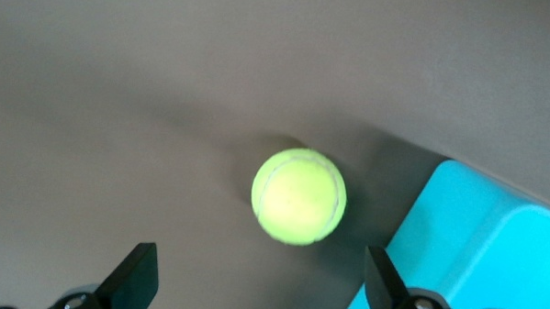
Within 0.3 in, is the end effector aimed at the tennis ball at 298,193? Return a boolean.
False
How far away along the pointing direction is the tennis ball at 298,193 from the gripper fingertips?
Around 2.6 in.
